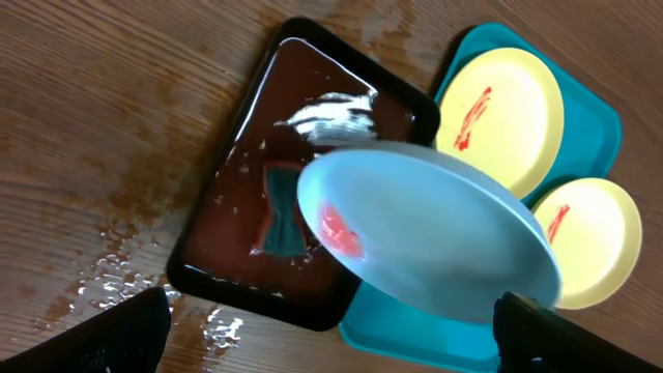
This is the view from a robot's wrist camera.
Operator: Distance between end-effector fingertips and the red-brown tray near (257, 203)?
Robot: 26.1 centimeters
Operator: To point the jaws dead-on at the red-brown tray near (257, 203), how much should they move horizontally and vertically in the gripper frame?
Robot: left: 7.8 centimeters, then down: 9.4 centimeters
